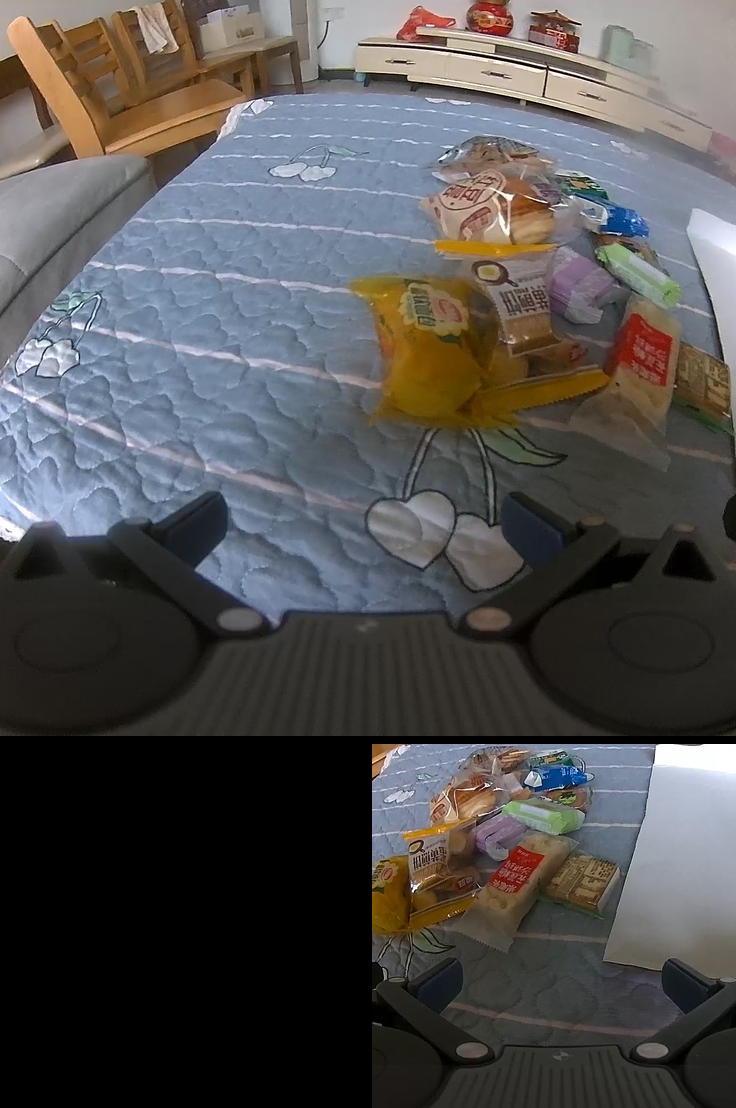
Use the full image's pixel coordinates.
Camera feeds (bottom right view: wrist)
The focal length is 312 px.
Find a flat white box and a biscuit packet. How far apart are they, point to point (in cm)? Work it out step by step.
Flat white box: at (726, 857), depth ≈ 20.4 cm
Biscuit packet: at (584, 883), depth ≈ 19.1 cm
Difference in the image plane ≈ 10.6 cm
Depth difference = 20.4 - 19.1 = 1.3 cm
Total distance = √(difference in the image plane² + depth difference²) = √(10.6² + 1.3²) = 10.7 cm
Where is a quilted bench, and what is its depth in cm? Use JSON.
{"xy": [540, 988], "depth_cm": 15.8}
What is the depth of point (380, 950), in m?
0.187
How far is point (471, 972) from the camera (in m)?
0.169
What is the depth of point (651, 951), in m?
0.163
